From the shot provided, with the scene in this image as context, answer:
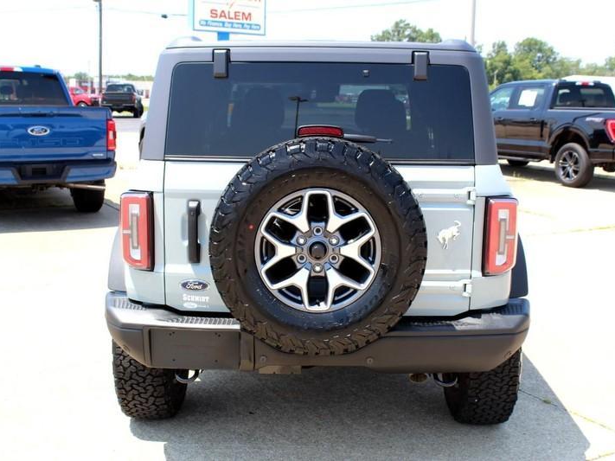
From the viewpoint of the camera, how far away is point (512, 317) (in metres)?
3.40

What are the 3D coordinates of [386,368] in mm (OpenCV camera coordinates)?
(345, 607, 3278)

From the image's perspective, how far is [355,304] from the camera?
10.1 ft

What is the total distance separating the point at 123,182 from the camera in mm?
13054

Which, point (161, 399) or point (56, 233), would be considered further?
point (56, 233)

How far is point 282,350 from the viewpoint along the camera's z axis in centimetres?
317

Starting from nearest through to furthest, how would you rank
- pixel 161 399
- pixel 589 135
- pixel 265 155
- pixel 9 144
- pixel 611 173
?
pixel 265 155
pixel 161 399
pixel 9 144
pixel 589 135
pixel 611 173

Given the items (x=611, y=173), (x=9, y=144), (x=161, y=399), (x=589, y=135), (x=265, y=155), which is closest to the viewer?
(x=265, y=155)

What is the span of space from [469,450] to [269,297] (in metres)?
1.34

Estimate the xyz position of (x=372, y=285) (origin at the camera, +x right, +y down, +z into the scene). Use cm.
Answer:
(27, 23, 306)

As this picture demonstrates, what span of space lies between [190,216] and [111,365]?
1753mm

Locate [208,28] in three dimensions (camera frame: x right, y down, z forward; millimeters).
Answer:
(-2650, -5439, 20043)

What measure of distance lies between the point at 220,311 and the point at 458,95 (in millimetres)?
1483

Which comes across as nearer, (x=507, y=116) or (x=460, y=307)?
(x=460, y=307)

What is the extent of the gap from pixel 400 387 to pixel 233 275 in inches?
69.6

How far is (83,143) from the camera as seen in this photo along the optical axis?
29.5 feet

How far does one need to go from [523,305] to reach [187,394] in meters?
1.92

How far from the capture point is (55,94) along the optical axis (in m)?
10.7

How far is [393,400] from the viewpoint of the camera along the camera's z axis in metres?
4.19

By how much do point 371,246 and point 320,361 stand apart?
0.55m

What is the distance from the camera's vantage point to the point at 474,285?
340 centimetres

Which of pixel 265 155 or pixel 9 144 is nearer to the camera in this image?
pixel 265 155

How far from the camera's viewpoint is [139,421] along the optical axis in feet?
12.6
